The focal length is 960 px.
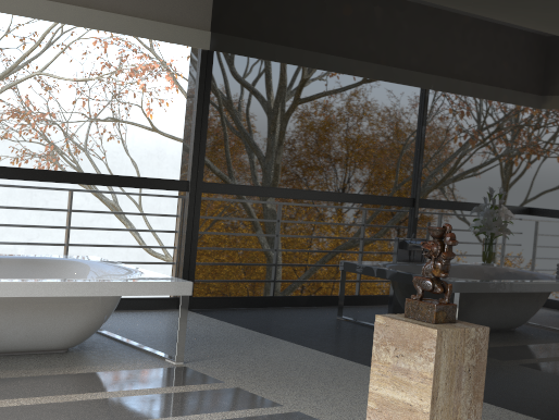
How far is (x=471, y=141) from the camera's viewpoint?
5.71 metres

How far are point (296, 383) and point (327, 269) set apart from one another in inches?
49.1

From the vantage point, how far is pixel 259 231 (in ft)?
24.1

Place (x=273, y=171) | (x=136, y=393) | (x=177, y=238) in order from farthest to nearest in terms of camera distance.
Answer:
(x=177, y=238), (x=273, y=171), (x=136, y=393)

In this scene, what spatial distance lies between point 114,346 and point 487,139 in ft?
8.87

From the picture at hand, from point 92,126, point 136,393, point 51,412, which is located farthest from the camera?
point 92,126

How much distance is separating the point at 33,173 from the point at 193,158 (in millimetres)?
1392

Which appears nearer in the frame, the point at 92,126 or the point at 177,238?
the point at 92,126

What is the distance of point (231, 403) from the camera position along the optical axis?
5.02 meters

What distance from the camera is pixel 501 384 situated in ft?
17.9

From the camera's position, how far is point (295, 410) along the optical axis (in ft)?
16.3

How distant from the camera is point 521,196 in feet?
17.7

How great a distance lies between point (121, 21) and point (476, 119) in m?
3.16

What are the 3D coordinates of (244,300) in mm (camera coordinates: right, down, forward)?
(-272, 701, 7462)

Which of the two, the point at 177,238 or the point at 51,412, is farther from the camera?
the point at 177,238

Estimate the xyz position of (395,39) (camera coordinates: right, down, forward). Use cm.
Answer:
(76, -111, 627)

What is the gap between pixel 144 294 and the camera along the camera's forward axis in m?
5.69

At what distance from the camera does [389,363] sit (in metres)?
3.65

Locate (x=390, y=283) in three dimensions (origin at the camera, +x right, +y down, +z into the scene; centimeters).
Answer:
(72, 47, 619)

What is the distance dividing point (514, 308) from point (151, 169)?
205 inches

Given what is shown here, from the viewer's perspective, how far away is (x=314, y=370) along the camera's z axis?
605 cm

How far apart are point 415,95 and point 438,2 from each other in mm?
589

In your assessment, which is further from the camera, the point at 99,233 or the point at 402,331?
the point at 99,233
